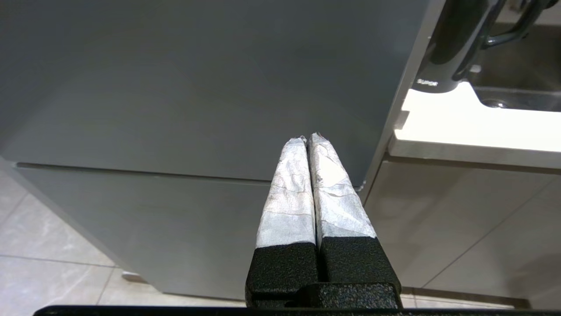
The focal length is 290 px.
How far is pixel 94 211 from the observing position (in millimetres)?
591

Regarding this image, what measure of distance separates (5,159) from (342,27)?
22.39 inches

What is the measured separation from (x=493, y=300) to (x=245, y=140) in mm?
1229

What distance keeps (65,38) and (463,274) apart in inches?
43.60

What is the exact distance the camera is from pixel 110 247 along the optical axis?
0.753 meters

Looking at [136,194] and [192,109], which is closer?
[192,109]

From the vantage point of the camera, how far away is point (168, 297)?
1.084 metres

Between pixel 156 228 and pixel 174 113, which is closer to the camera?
pixel 174 113

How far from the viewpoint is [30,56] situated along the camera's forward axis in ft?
1.016

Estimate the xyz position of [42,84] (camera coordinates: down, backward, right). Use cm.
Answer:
(-9.5, -33.8, -28.6)

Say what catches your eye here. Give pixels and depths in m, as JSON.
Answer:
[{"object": "kettle", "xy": [451, 39], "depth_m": 0.461}]

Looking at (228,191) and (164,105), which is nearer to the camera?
(164,105)

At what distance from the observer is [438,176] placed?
538 mm

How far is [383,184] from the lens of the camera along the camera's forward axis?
0.574 meters

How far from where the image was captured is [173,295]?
1.088m

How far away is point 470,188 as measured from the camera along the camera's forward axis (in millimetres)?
556

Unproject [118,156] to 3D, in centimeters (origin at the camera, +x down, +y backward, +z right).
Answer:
(-1.1, -43.4, -24.9)

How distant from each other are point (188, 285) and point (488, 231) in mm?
900
